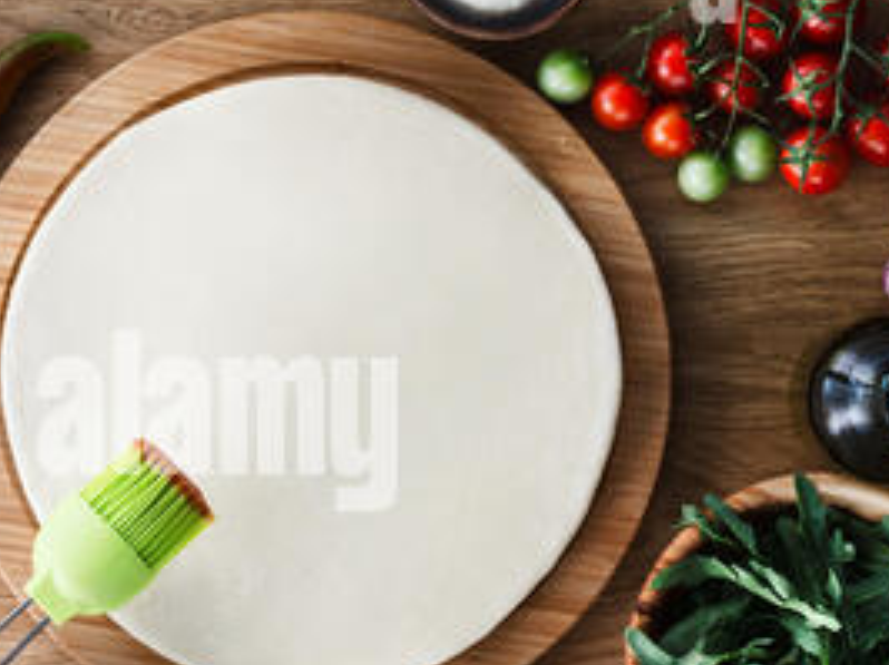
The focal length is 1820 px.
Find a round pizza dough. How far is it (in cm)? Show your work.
Position in the image: (362, 355)
Edge pixels: (128, 128), (509, 609)
Apparent span = √((509 − 128)² + (609 − 128)²) = 614 px
Physical span ≈ 28.4 cm
Depth = focal length × physical span ÷ apparent span = 1820 × 28.4 ÷ 614 = 84.2 cm
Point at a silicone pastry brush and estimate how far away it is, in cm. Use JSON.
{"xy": [61, 589], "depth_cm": 78.6}
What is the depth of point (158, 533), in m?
0.78
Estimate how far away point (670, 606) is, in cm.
82.0
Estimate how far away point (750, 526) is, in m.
0.80
